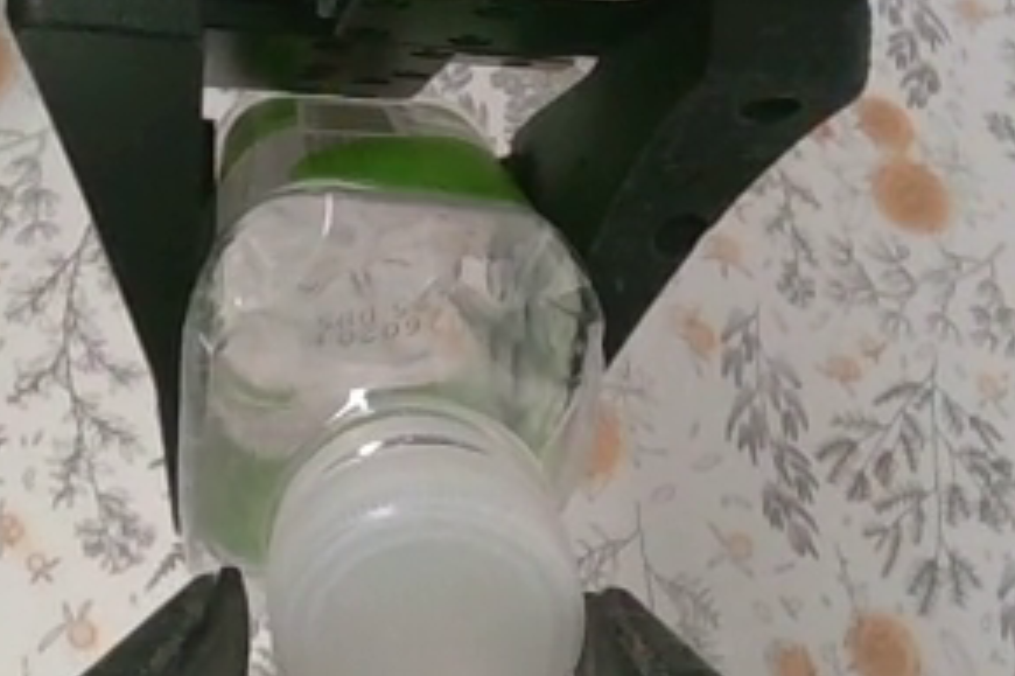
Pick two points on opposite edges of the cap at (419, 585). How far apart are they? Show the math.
Actual span ≈ 3.1 cm
Edge pixels: (272, 615), (567, 556)
Span in the image = √((567 - 272)² + (615 - 556)²) = 301 px
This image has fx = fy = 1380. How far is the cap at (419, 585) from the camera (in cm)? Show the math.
Depth = focal length · actual span / span in the image = 1380 · 3.1 / 301 = 14.2 cm
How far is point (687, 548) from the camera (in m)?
0.503
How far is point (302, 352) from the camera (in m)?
0.168
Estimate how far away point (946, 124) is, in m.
0.642
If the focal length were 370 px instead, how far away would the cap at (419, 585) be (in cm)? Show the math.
Depth = focal length · actual span / span in the image = 370 · 3.1 / 301 = 3.8 cm
